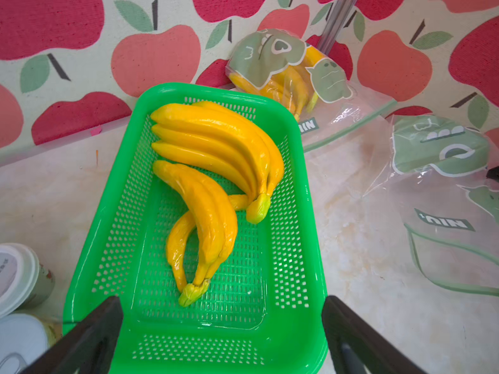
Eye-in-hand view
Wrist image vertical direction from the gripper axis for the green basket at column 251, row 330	Down
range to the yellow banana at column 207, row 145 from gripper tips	10.6 inches
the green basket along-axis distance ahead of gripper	4.3 inches
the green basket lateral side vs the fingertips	Right
